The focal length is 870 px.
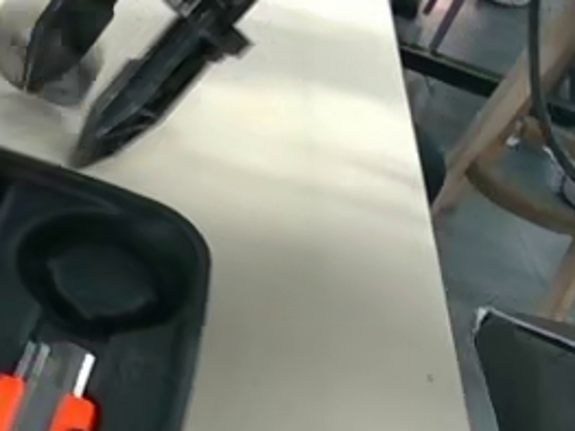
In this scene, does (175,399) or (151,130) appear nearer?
(175,399)

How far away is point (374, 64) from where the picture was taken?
18.56 inches

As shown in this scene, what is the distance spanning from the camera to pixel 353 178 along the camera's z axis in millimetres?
376

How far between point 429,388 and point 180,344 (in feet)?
0.29

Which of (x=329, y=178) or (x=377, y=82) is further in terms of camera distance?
(x=377, y=82)

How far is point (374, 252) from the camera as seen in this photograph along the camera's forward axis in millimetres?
340

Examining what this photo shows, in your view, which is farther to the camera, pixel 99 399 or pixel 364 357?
pixel 364 357

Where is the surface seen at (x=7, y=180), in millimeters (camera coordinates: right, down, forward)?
(-92, -12, 276)

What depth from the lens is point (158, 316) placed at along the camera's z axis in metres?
0.26

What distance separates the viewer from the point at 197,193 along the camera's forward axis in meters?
0.33

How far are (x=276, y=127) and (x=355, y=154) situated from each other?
36mm

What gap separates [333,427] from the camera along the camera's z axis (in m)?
0.26

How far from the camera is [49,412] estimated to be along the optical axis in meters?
0.22

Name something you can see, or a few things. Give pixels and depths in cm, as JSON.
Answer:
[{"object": "small tape roll", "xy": [20, 44], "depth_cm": 34.5}]

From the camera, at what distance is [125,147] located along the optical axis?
0.34 meters

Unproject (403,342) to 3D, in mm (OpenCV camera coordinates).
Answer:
(39, 44, 304)

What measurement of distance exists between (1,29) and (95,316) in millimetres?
163

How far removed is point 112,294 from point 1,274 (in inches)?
1.36
